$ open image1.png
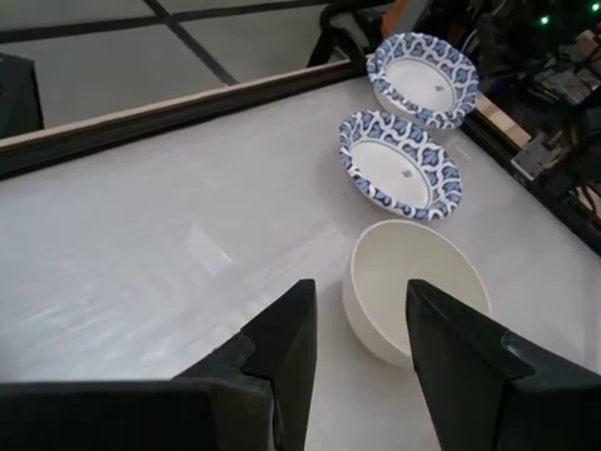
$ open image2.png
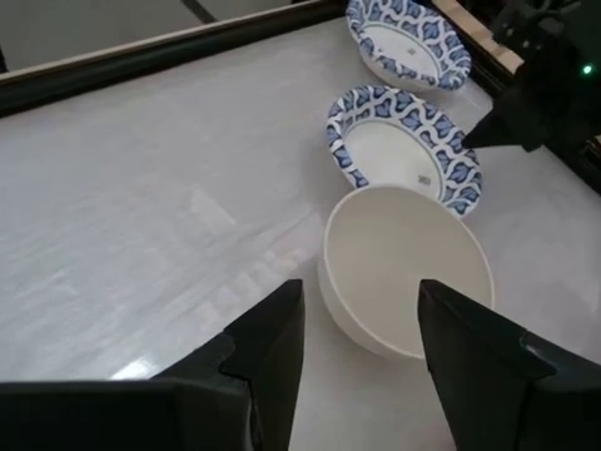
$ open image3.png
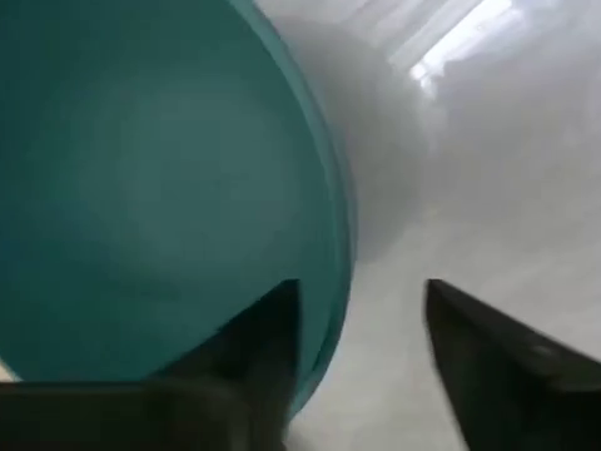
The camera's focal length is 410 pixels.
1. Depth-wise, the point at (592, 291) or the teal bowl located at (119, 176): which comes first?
point at (592, 291)
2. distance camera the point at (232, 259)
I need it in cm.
17.9
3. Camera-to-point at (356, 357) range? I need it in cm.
19.0
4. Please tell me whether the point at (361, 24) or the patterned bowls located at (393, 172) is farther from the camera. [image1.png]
point at (361, 24)
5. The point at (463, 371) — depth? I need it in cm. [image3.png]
7.9
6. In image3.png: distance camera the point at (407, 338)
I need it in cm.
17.6
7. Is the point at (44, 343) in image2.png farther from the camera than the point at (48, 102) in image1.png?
no
